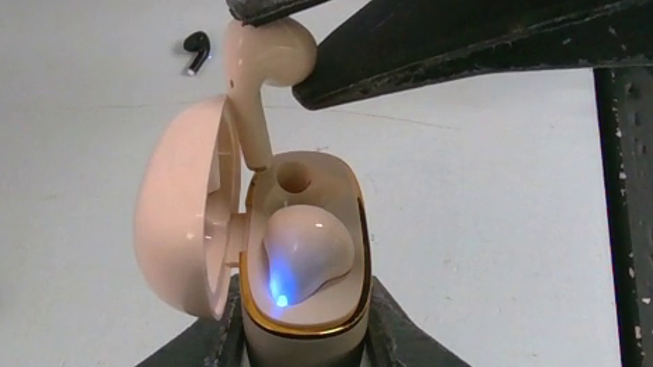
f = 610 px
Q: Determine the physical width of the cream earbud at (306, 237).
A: Approximately 0.015 m.
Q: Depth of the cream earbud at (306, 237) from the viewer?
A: 0.099 m or so.
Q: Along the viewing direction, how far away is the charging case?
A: 0.089 m, roughly.
